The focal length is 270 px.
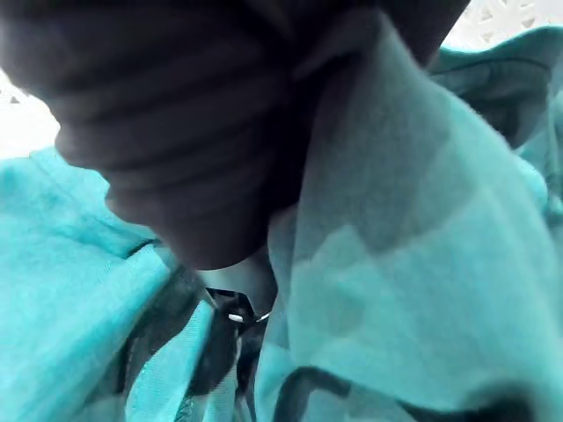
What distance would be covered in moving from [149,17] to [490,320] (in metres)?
0.07

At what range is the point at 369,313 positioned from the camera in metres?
0.06

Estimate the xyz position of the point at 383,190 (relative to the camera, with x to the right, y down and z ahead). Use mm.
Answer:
(22, -6, 54)

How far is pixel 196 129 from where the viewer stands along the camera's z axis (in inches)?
1.98

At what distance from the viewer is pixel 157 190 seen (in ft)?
0.20

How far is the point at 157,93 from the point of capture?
0.143 ft

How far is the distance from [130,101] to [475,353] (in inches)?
2.90

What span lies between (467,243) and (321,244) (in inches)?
1.08

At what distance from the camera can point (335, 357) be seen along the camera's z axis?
0.199 feet

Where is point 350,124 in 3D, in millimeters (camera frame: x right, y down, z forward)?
(15, -19, 52)

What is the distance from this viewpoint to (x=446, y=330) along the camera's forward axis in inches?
1.93

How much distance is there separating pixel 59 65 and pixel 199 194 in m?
0.03

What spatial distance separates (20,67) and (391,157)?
6.5 centimetres

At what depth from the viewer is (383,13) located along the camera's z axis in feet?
0.15

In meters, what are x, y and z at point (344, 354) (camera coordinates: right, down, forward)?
(0.015, 0.030, 0.060)

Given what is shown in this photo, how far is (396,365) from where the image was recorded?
0.05 meters

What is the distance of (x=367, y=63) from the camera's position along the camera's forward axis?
0.05 m
